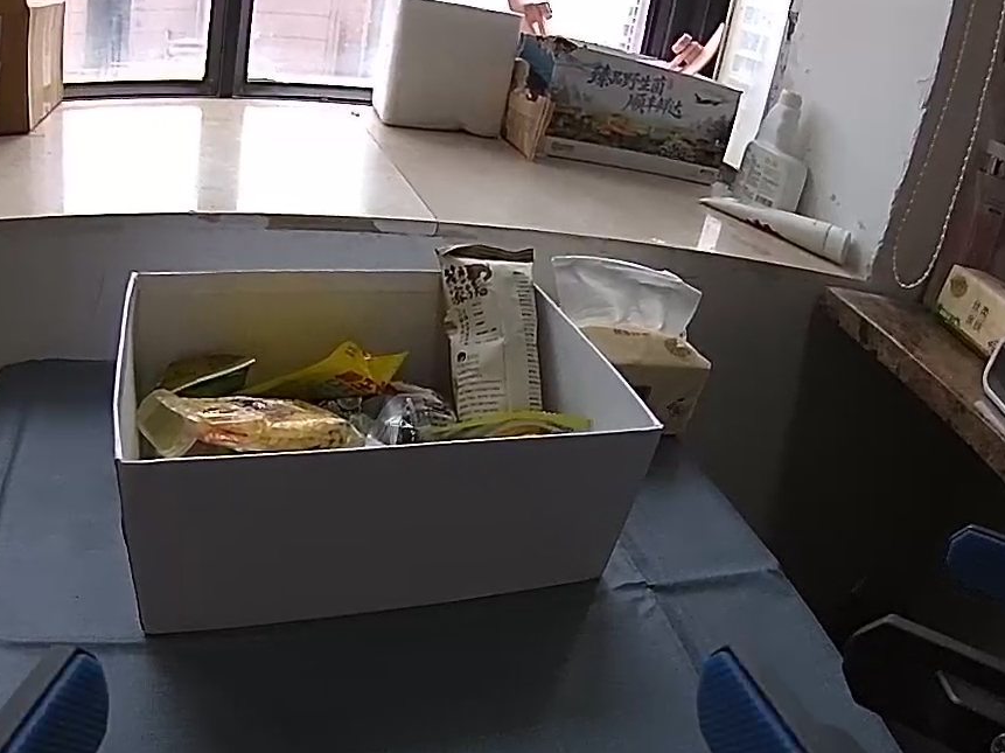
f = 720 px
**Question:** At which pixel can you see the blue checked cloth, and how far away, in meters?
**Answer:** Not in view.

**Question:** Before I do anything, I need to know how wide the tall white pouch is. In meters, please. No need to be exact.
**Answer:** 0.07 meters.

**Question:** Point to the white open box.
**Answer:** (374, 520)

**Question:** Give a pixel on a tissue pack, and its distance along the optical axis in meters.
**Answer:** (639, 346), 0.56 meters

